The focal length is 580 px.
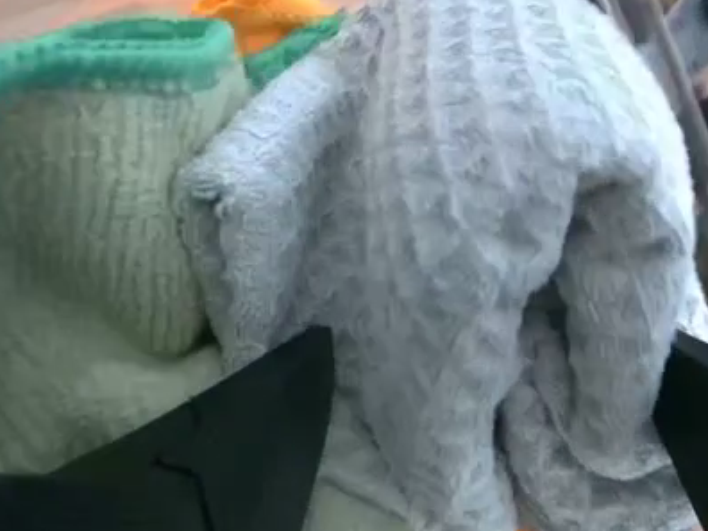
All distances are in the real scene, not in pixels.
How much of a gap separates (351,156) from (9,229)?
5.0 centimetres

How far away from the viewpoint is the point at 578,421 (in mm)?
90

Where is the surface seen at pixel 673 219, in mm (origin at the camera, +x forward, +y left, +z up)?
(78, -46, 7)

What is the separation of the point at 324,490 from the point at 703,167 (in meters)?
0.326

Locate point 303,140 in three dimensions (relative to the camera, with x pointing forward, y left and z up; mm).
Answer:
(93, 8, 20)

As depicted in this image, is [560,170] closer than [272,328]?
Yes

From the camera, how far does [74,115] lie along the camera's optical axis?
8.6 cm

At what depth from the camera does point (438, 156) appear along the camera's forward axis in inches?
3.15

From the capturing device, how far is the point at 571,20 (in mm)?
90

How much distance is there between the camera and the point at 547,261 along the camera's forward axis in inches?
3.12

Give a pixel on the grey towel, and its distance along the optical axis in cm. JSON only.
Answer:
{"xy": [471, 197], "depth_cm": 7.8}

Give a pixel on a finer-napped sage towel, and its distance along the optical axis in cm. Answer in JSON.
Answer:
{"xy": [24, 269], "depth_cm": 9.3}

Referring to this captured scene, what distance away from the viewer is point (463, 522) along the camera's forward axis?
0.090 meters

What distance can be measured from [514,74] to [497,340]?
0.127 ft

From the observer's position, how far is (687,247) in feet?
0.263

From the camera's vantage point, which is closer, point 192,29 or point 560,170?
point 560,170

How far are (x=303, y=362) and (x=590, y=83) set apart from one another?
60mm

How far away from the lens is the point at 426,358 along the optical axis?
84mm
